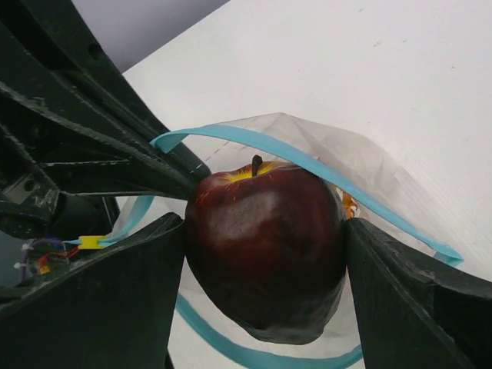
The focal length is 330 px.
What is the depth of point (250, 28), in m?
0.545
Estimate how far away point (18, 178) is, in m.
0.167
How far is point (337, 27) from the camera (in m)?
0.493
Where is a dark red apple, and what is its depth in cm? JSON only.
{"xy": [265, 215], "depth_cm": 12.3}
